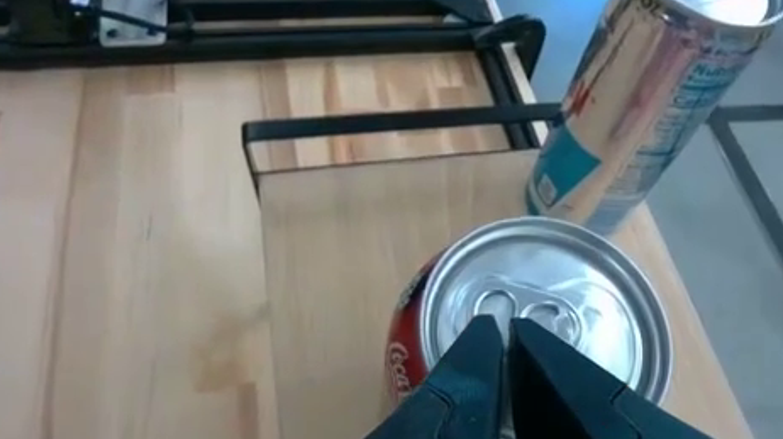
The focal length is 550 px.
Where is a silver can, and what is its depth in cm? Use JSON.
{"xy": [697, 4], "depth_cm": 16.6}
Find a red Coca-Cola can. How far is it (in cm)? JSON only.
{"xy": [531, 266], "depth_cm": 14.2}
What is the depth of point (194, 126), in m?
0.460
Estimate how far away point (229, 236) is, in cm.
41.3
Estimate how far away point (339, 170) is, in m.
0.277
